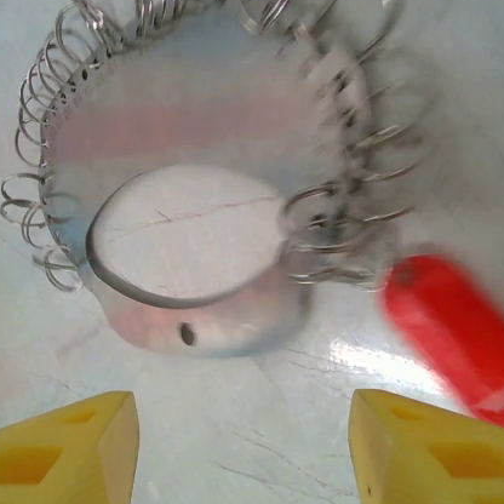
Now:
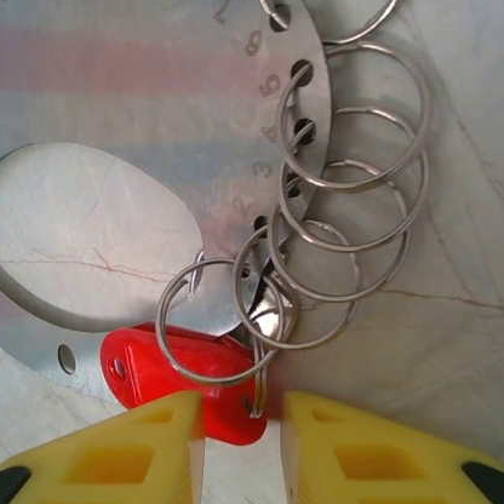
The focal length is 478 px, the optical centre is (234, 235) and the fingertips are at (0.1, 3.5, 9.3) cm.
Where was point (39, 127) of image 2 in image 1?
[146, 159]
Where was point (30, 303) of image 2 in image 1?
[148, 298]
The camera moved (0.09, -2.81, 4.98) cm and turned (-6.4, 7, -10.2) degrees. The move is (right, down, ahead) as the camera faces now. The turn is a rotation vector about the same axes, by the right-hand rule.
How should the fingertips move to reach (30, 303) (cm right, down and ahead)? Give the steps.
Same point in image 1: (148, 298)
Lens distortion: small
Corrected for the turn = (148, 298) rotated by (6.4, -7, 10.2) degrees = (82, 224)
Shift in y = 224 - 303 = -79 px
Pixels from centre = 224 - 235 = -11 px
Depth = (focal length × move down - pixels from centre × move ahead) / shift = (478 × (-2.81) - (-11) × 4.98) / (-79) = (-1343.18 - (-54.78)) / (-79) = -1288.4 / (-79) = 16.3 cm
Right of the camera = (x - centre x) × depth / focal length = (30 - 234) × 16.3 / 478 = -7.0 cm
Down from the camera = (y - centre y) × depth / focal length = (303 - 235) × 16.3 / 478 = 2.3 cm
Offset = (right, down, depth) - fingertips = (-7.0, 2.3, 16.3) - (0.1, 3.5, 9.3) = (-7.1, -1.2, 7.0) cm
Between the fingers? no
